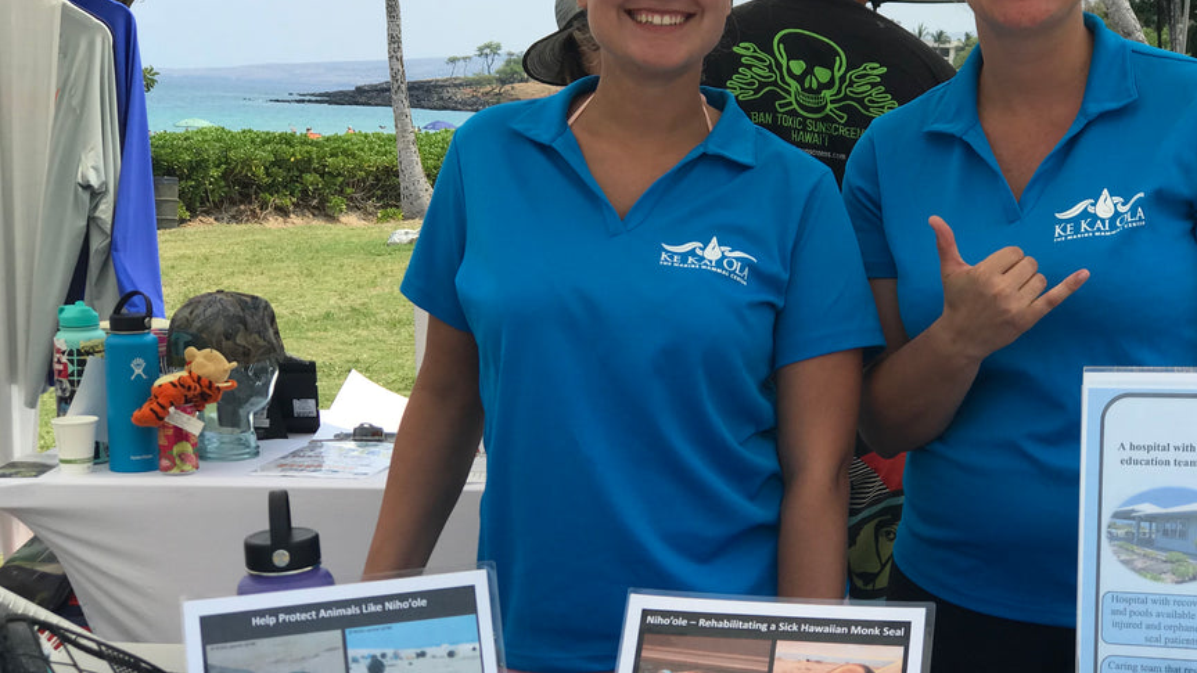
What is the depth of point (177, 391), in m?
2.719
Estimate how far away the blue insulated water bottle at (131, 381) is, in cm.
275.6
